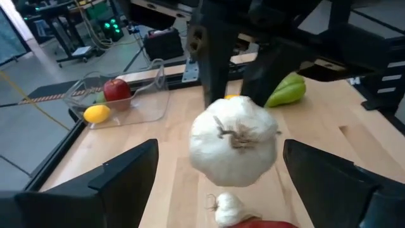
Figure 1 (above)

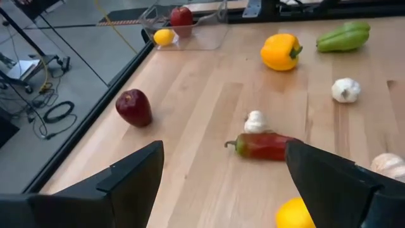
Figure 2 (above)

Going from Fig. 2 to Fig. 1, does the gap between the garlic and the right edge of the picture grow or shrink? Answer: Grow
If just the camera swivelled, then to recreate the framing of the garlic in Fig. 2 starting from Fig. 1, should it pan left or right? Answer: Left
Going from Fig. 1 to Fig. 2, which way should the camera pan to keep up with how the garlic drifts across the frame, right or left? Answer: Right
